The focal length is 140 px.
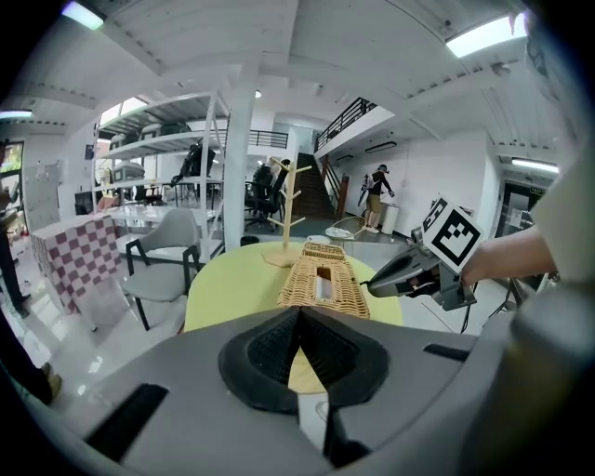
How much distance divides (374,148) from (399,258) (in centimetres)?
422.7

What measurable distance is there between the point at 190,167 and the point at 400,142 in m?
4.543

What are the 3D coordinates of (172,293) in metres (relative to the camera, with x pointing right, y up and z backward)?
(-0.646, -0.295, -0.549)

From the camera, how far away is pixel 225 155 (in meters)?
1.418

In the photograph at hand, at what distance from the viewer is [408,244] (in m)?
2.510

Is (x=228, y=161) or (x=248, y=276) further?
(x=228, y=161)

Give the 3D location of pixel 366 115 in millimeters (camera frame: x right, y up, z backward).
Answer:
(1552, 2730, -2408)

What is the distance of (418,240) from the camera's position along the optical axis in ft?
0.591

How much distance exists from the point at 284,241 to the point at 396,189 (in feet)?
13.062

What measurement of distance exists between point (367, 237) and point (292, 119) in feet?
20.388

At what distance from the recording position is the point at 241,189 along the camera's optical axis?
1636mm

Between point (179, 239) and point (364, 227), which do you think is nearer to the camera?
point (179, 239)

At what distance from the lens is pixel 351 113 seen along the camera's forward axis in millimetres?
3358

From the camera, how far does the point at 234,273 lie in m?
0.390

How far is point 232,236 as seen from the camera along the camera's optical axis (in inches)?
68.75

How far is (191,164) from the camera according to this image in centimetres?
98.2

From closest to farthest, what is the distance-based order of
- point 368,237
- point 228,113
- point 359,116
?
point 228,113, point 368,237, point 359,116

